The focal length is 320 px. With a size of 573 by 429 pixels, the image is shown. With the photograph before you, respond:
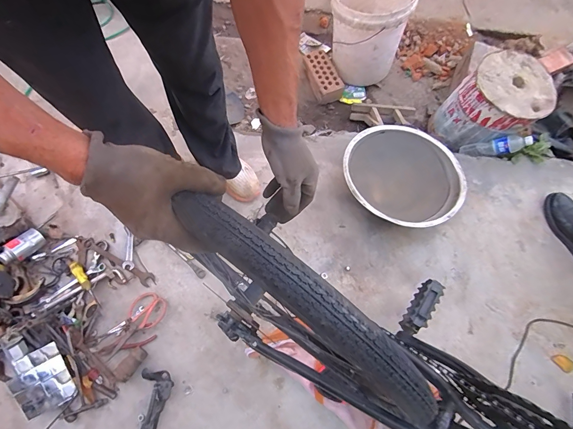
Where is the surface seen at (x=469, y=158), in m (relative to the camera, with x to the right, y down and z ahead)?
(0.643, -0.201, 1.221)

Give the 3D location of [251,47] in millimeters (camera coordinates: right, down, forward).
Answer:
(-47, -213, 411)

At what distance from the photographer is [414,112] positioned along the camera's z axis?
1.48m

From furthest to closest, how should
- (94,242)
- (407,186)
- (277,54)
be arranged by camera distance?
1. (407,186)
2. (94,242)
3. (277,54)

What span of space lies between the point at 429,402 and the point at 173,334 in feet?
2.46

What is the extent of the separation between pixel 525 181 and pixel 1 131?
4.552 ft

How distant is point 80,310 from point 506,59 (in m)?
1.58

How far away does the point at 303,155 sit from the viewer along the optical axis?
46.6 cm

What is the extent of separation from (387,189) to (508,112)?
19.57 inches

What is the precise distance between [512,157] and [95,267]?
145.2cm

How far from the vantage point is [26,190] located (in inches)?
39.50

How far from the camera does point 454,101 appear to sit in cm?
128.0

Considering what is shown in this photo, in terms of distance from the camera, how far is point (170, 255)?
0.97 metres

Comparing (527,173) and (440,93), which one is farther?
(440,93)

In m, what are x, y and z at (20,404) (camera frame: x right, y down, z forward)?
(-0.667, 0.477, 0.755)

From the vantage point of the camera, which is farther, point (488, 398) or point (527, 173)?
point (527, 173)

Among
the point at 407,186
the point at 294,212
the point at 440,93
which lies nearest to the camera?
the point at 294,212

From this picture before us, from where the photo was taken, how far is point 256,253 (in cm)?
28.4

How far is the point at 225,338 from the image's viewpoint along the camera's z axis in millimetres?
886

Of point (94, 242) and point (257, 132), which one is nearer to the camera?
point (94, 242)

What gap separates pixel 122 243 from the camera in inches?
38.79

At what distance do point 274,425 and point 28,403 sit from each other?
631 mm

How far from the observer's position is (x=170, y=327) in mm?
918
